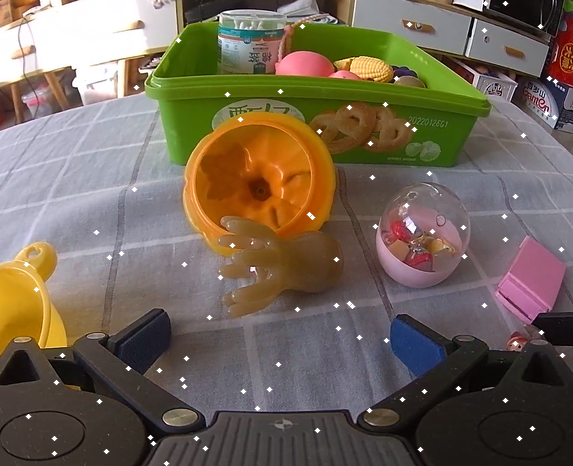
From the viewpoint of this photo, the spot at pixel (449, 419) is 53 millimetres away.
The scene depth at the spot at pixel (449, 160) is 257 millimetres.
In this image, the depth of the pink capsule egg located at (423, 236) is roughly 154 millimetres.
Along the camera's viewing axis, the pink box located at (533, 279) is 165 millimetres out.
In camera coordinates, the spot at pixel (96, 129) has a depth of 277 millimetres.
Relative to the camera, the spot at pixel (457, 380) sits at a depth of 71 millimetres.
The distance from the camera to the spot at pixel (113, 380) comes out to 68 millimetres.
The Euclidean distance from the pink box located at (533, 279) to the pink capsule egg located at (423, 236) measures 88 millimetres.
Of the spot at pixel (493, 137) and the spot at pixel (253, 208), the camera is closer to the spot at pixel (253, 208).
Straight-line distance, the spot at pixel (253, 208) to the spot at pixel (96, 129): 201 millimetres.
